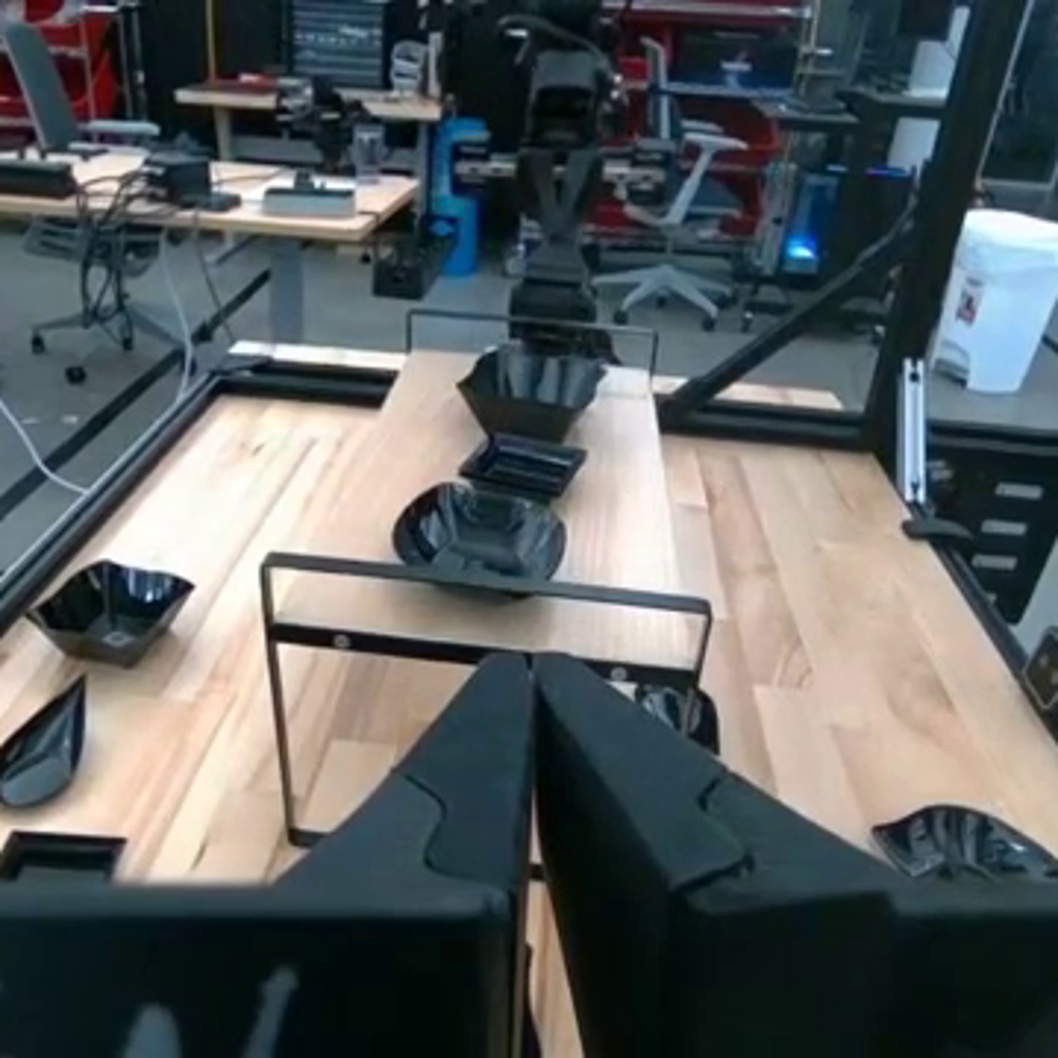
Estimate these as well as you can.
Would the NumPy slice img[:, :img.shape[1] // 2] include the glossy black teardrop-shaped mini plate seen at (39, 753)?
Yes.
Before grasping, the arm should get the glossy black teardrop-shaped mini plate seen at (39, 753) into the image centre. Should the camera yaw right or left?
Left.
